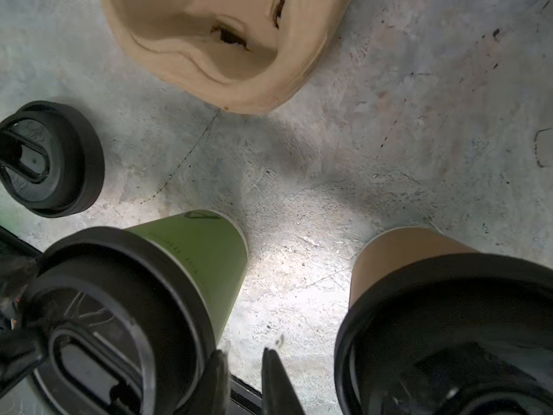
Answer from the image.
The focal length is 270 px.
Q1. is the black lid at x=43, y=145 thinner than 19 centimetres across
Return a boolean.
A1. true

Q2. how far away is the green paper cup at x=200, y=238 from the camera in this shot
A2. 14.4 centimetres

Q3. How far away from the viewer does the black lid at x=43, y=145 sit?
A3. 21.0 centimetres

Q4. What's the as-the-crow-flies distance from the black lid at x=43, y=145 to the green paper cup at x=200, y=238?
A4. 15.8 centimetres

